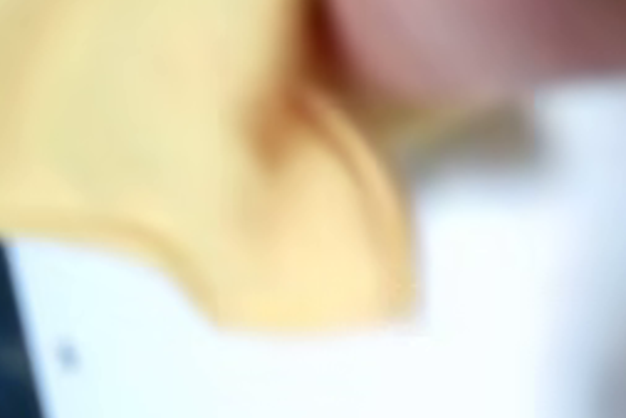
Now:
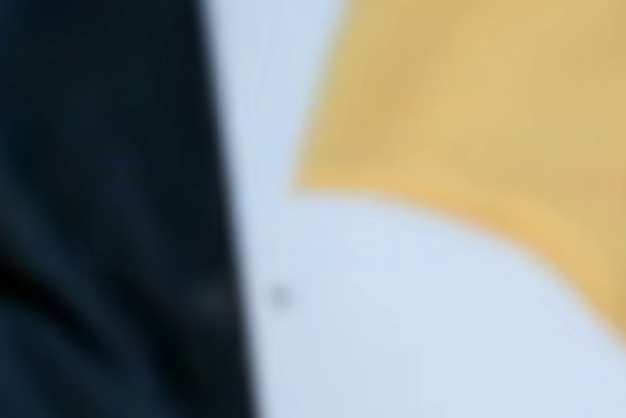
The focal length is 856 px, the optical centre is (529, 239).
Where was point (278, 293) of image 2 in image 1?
[64, 352]
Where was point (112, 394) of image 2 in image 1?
out of view
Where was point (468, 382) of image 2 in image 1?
out of view
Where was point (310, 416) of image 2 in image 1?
out of view
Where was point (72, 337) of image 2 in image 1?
out of view
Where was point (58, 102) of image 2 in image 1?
out of view
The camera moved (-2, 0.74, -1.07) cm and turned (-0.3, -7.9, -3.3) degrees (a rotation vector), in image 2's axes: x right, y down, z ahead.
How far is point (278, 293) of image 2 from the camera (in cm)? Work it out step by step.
In image 1: (64, 352)
Lens distortion: small
Corrected for the turn = (64, 352) rotated by (0.3, 7.9, 3.3) degrees = (202, 319)
Parallax in x = 202 - 278 = -76 px
Pixels from centre = 202 - 529 = -327 px
Depth = (focal length × move right - pixels from centre × move ahead) / parallax = (856 × (-2) - (-327) × (-1.07)) / (-76) = (-1712 - 349.89) / (-76) = -2061.89 / (-76) = 27.1 cm
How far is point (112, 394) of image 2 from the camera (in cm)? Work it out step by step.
In image 1: out of view, so can't triangulate
Depth ≈ 43.7 cm
